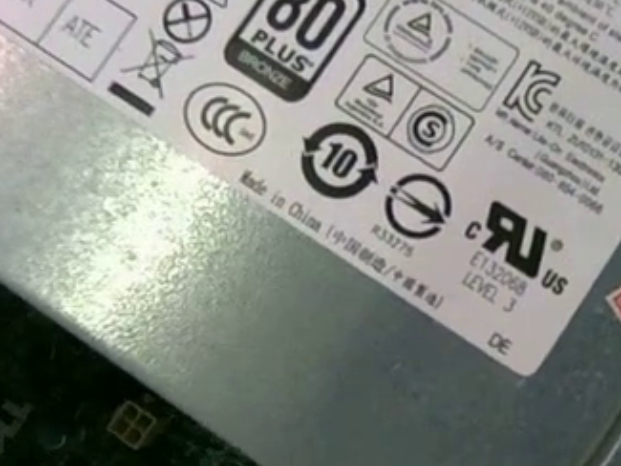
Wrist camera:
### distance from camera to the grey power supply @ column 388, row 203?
about 68 mm

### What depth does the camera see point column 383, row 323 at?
about 66 mm

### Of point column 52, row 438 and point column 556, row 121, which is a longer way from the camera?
point column 52, row 438

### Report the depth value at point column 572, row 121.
about 66 mm

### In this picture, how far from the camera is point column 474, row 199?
about 67 mm

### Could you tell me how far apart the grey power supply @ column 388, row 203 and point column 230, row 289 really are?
about 16 mm

